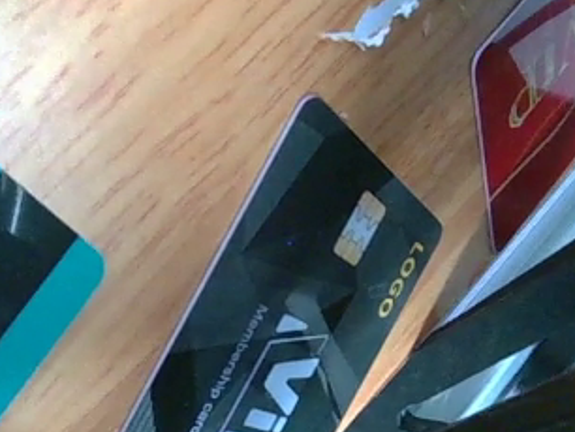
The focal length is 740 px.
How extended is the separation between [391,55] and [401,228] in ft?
0.105

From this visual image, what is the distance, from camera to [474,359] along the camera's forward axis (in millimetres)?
149

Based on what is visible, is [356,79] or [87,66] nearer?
[87,66]

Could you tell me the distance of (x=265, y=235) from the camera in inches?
4.02

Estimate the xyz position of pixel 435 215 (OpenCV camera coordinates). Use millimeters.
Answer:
(27, 0, 137)

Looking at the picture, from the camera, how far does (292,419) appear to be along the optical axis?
0.125 meters

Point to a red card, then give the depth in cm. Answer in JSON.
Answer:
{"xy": [564, 85], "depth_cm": 15.9}

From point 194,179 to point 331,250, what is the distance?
0.111 feet

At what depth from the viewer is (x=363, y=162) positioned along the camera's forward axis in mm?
114

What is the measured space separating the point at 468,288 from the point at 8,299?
0.363ft

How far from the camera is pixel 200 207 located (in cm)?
9.1

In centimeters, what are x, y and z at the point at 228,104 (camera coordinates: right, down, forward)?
(-0.7, -1.3, 8.8)

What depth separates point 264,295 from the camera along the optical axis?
107mm

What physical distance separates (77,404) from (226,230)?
2.9 cm

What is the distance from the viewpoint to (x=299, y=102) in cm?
9.8

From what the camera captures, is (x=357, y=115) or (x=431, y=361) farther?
(x=431, y=361)

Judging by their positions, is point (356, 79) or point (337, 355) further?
point (337, 355)

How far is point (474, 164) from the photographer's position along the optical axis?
142 millimetres
